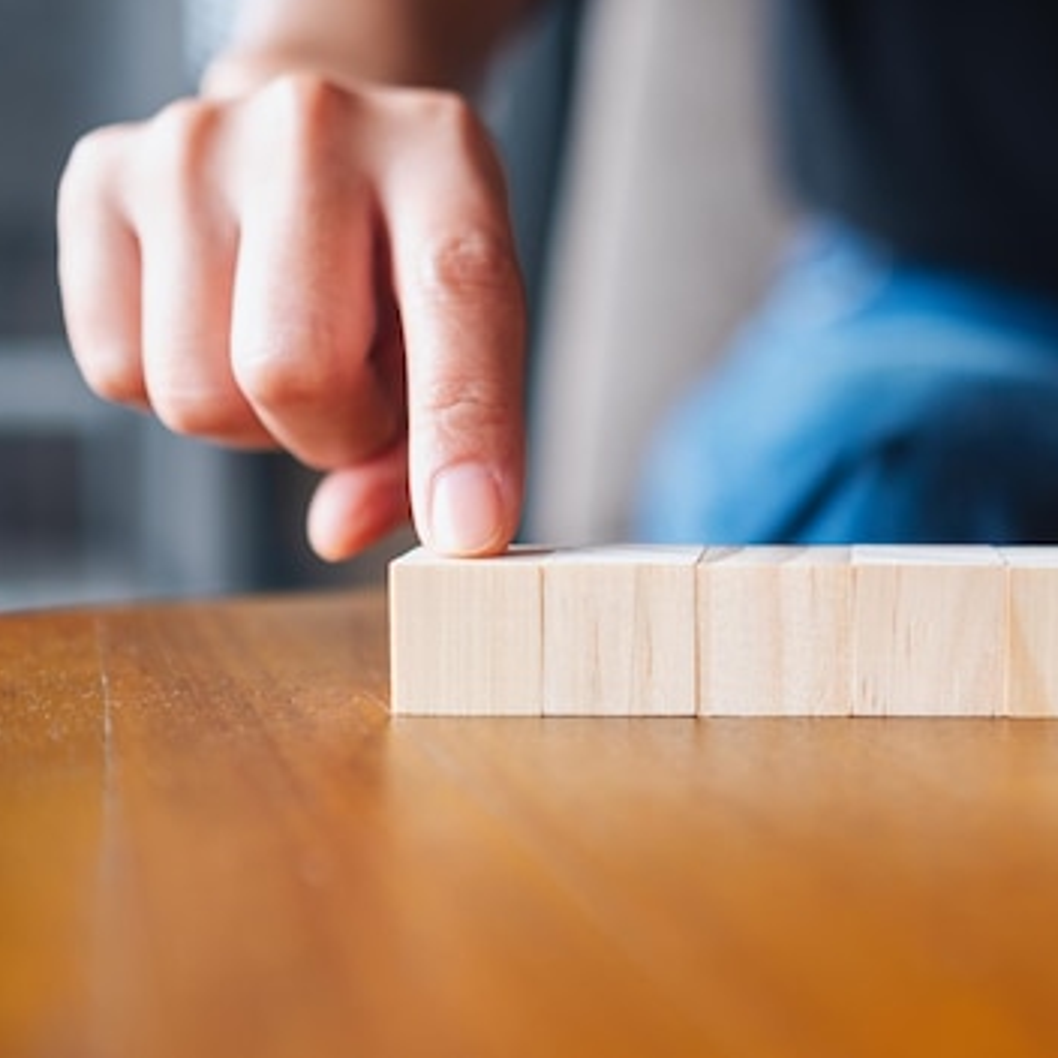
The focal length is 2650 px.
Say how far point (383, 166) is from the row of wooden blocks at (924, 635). Around 16.4 centimetres.
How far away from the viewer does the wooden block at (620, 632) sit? Around 50.7 centimetres.
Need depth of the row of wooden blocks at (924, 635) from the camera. Around 50.6 centimetres.
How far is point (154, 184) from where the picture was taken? Around 56.5 centimetres.
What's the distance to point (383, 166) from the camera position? Around 57.1 centimetres.
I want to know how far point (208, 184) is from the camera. Around 56.6 centimetres.
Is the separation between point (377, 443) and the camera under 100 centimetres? Yep.
